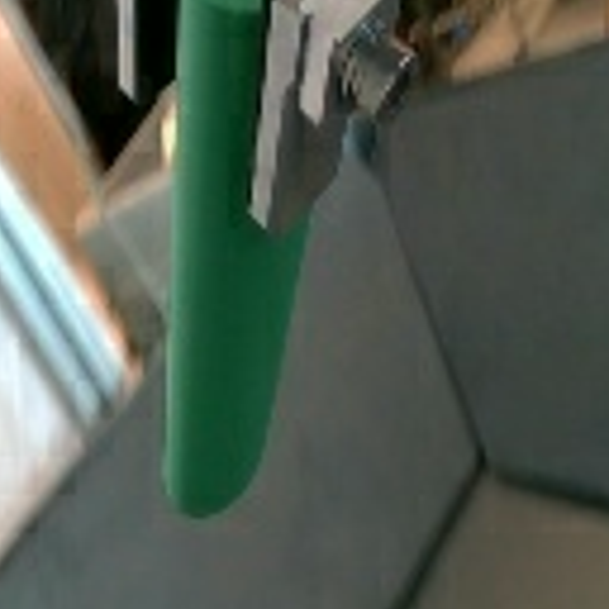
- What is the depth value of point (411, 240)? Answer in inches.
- 23.5 in
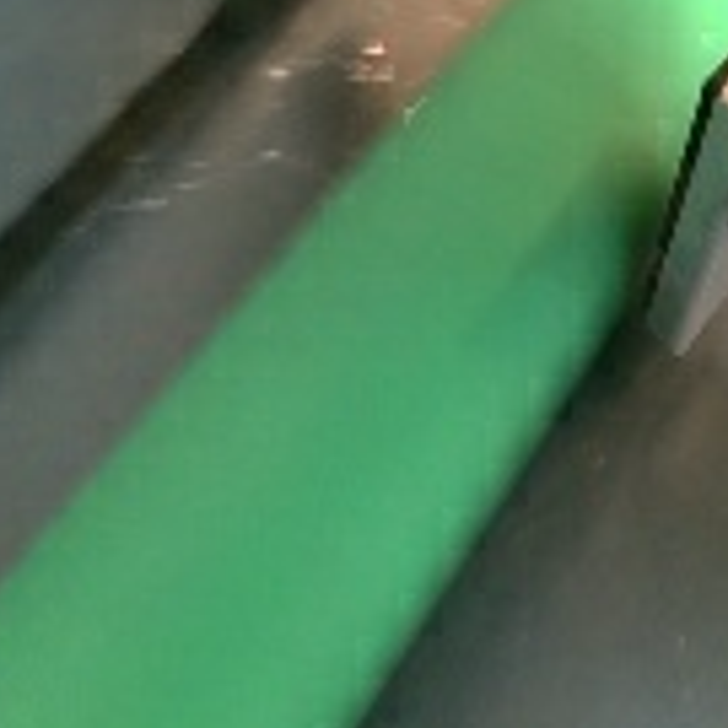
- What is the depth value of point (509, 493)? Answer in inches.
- 5.1 in
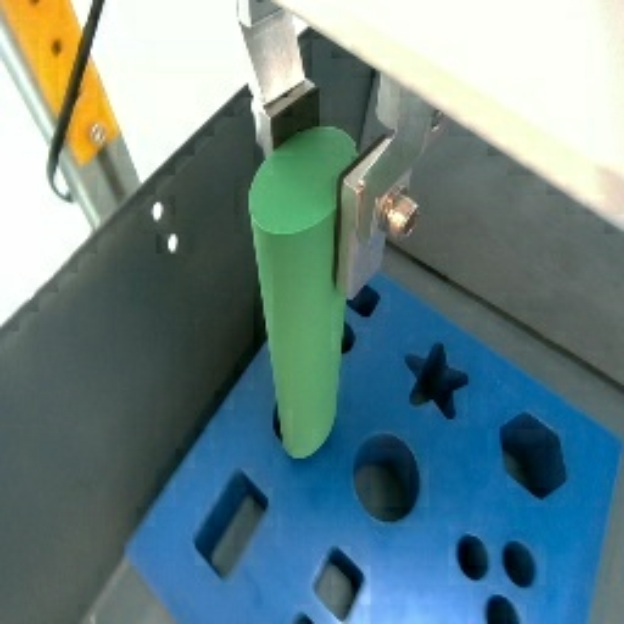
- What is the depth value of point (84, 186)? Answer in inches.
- 9.8 in
